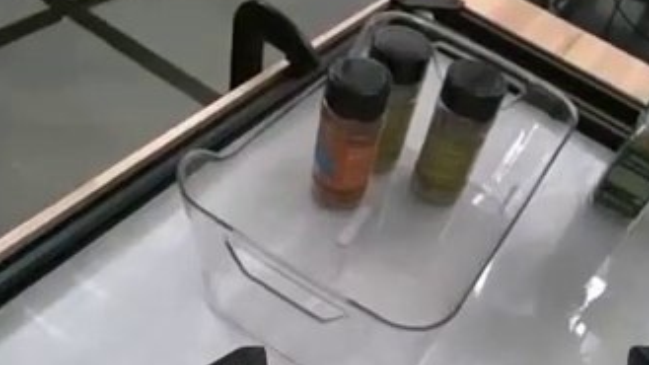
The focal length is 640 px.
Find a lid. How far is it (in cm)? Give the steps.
Pixel: (476, 85)
Edges: (444, 79), (502, 98)
Size in the image = sqrt((502 - 444)^2 + (98 - 79)^2) = 61 px
Physical size: about 4.2 cm
Distance from the camera = focal length * physical size / size in the image = 640 * 4.2 / 61 = 44.1 cm
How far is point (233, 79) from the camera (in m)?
0.624
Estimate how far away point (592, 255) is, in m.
0.520
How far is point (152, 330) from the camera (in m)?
0.396
